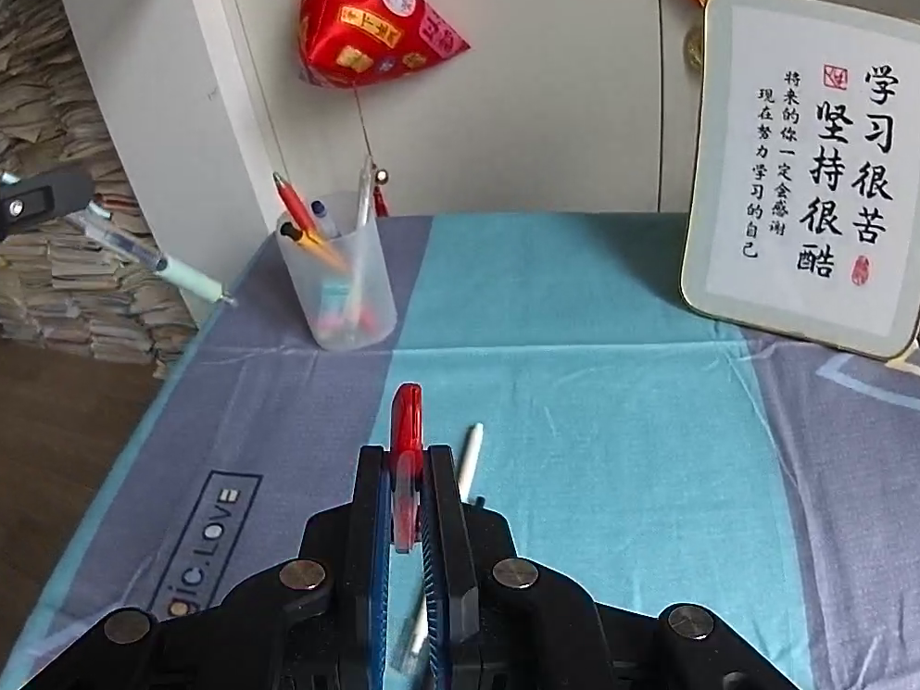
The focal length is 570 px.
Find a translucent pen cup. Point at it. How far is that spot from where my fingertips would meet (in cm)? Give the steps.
Where the fingertips would meet: at (406, 472), depth ≈ 12.9 cm
Translucent pen cup: at (342, 286), depth ≈ 38.8 cm
Ahead = object depth − fingertip depth = 38.8 − 12.9 = 25.9 cm
Right of the fingertips ≈ -4.2 cm
Down from the fingertips ≈ -5.6 cm
Total distance = √(ahead² + right² + down²) = √(25.9² + (-4.2)² + (-5.6)²) = 26.8 cm
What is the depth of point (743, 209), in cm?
34.0
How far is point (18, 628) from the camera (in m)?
0.78
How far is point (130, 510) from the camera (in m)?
0.33
